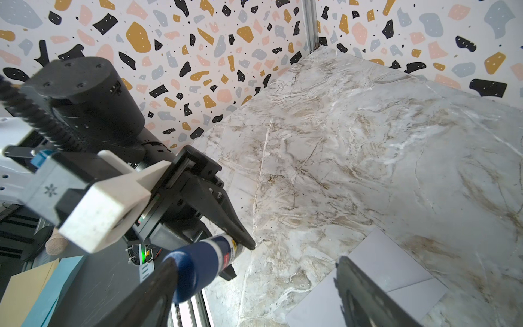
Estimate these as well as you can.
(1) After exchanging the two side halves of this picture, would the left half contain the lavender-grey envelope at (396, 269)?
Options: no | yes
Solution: yes
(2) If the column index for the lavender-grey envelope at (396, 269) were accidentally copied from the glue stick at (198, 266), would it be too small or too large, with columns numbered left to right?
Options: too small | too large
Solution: too small
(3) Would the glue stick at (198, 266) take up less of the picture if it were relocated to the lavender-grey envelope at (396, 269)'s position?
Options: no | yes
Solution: yes
